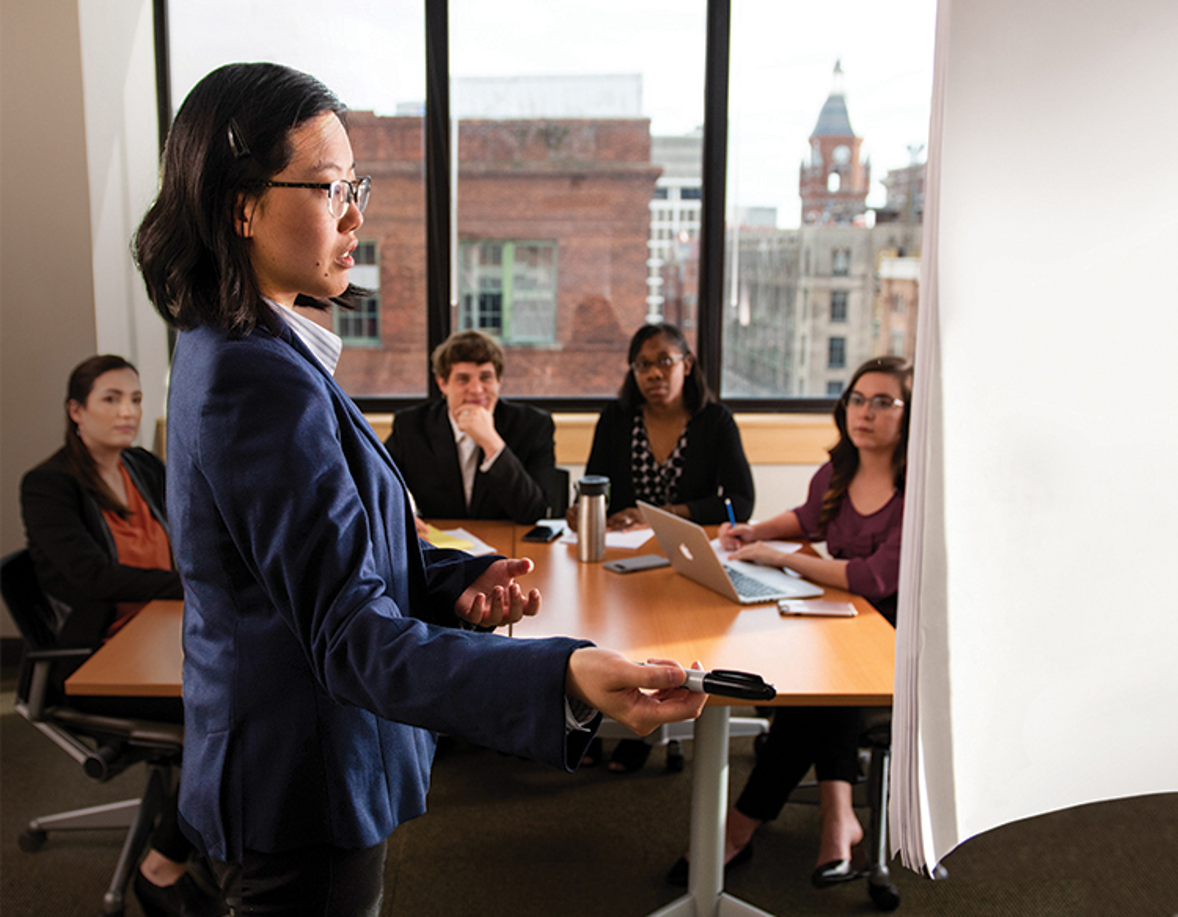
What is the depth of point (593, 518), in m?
2.68
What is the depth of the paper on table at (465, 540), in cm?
280.5
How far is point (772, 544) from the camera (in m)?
2.85
